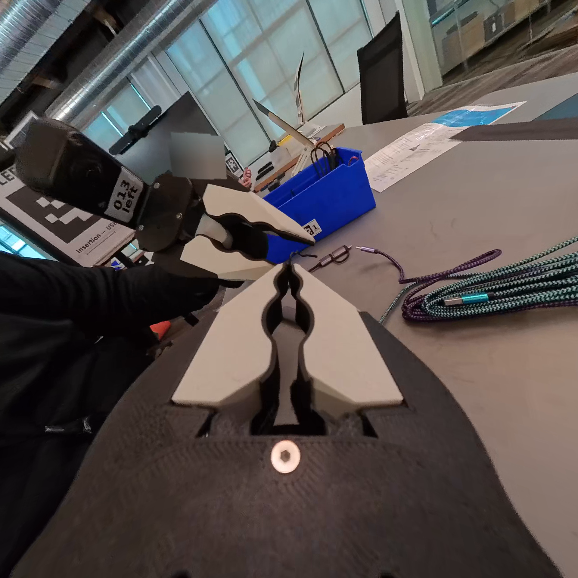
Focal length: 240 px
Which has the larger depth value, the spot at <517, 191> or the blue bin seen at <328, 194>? The blue bin seen at <328, 194>
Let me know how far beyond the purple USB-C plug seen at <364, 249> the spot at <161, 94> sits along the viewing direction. 3.65 m
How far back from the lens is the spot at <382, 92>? 1.34 m
